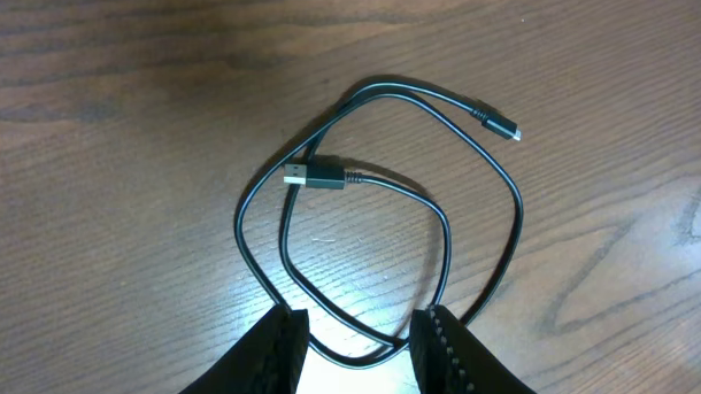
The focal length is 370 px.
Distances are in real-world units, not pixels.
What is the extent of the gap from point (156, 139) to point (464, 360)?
0.190m

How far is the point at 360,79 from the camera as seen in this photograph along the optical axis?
0.220 m

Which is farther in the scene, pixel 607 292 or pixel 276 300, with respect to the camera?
pixel 607 292

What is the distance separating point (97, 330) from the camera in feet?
0.650

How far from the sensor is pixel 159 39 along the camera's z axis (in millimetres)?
195

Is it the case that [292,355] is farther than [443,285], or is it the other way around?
[443,285]

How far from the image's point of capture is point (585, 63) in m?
0.253

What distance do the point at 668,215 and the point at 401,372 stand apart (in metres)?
0.238

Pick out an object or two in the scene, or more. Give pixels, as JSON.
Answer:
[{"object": "black USB cable", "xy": [380, 183]}]

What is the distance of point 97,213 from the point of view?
0.194 m

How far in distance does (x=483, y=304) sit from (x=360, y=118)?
0.146 metres

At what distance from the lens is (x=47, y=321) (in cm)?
19.3

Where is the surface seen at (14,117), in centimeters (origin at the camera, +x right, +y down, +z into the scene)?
(-16.3, -3.9, 18.4)

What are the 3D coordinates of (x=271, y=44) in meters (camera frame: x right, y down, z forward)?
(-0.044, -0.085, 0.207)

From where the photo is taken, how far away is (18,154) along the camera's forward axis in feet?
0.608

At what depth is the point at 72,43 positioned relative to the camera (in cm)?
18.7

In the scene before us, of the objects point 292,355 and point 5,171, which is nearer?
point 292,355

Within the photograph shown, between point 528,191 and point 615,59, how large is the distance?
117 millimetres
